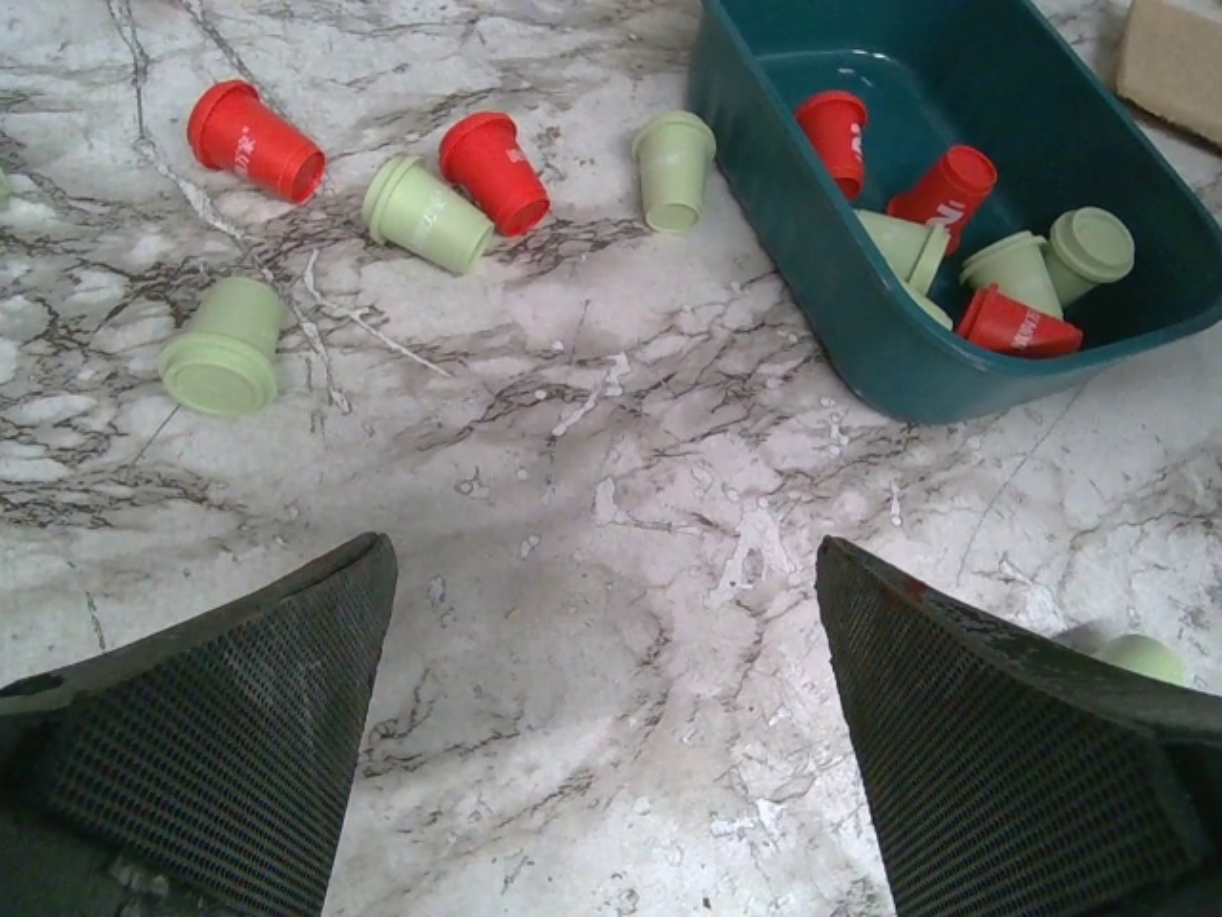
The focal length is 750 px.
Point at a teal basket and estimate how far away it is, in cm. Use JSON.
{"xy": [978, 75], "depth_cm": 37.2}
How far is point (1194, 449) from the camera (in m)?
0.333
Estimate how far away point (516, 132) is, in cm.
31.1
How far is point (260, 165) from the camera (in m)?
0.285
